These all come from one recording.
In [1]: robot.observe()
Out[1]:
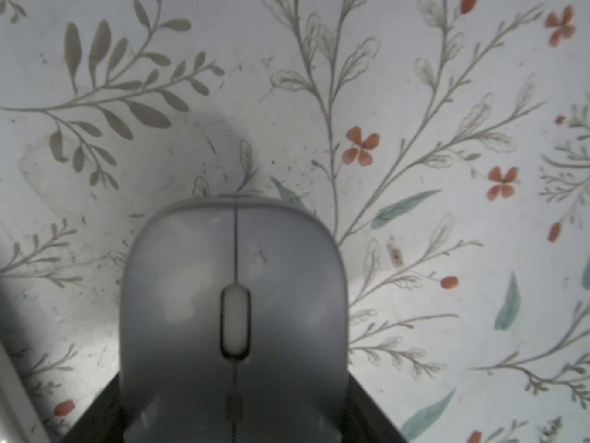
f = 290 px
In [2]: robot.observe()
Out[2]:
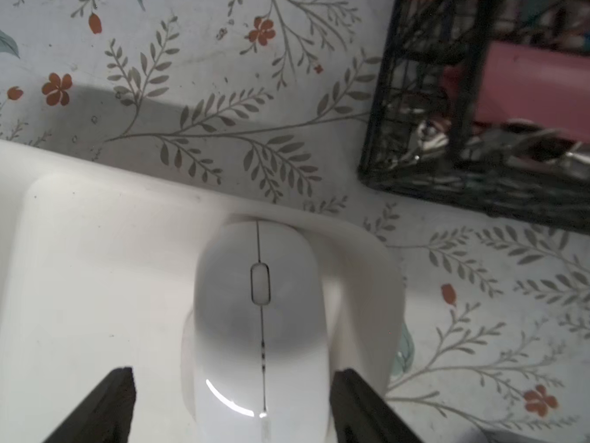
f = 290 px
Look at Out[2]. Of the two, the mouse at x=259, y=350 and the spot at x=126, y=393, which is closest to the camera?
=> spot at x=126, y=393
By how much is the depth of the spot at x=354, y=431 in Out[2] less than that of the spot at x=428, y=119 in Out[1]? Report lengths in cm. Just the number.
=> 3.7
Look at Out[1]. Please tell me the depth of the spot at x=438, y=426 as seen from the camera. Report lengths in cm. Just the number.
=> 15.7
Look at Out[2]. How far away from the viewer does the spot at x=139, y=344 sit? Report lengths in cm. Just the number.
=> 13.4
